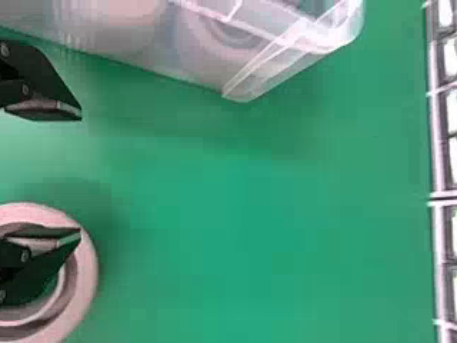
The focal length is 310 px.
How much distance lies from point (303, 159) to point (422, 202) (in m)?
0.215

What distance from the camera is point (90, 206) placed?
0.263 metres

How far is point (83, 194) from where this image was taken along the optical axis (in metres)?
0.262

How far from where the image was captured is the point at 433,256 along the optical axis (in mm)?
448

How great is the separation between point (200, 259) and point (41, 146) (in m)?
0.177

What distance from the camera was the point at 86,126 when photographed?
272 mm

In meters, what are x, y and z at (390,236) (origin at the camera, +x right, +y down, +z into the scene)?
(0.215, 0.087, 0.421)

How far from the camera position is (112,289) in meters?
0.261

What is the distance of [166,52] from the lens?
0.268 meters

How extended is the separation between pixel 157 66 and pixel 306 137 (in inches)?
7.68

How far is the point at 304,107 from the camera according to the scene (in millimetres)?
390

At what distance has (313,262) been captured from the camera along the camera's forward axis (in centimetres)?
36.0

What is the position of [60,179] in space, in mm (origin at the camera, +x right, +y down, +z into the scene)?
(-145, 7, 256)

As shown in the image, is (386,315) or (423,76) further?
(423,76)

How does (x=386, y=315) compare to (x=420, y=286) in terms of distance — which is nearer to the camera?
(x=386, y=315)

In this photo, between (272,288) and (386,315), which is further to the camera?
(386,315)

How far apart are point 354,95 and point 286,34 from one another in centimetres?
25.7

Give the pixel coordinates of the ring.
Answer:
(84, 286)
